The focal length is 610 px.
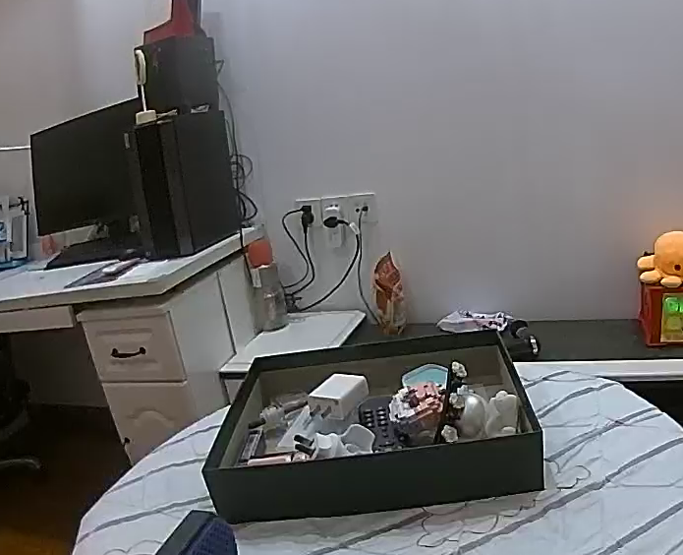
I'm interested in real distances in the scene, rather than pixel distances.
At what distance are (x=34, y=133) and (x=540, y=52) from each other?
1651 millimetres

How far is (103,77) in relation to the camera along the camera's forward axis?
1.933 meters

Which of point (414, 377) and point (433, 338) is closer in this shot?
point (414, 377)

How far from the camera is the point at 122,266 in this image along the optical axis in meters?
1.617

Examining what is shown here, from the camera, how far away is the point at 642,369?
49.37 inches

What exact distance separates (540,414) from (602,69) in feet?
3.944

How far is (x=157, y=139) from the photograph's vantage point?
5.008ft

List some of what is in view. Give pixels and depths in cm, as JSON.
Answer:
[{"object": "dark open box", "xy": [379, 481], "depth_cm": 45.8}, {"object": "low dark cabinet", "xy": [654, 353], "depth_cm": 131.7}, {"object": "orange plush", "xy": [679, 255], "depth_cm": 129.4}, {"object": "white charger", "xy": [340, 395], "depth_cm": 55.9}]

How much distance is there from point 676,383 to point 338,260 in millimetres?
1013

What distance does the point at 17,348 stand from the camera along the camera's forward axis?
2.418 metres

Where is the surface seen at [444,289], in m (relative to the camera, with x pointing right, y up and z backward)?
(0.297, -0.035, -1.736)

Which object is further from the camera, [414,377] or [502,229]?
[502,229]

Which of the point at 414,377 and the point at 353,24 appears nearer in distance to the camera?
the point at 414,377

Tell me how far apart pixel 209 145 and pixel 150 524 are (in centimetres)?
132.6

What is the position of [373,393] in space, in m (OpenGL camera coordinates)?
(0.035, -0.129, -0.674)

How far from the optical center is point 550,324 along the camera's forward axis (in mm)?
1611

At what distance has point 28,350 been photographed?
239.9 centimetres

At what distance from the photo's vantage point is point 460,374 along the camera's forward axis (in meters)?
0.538
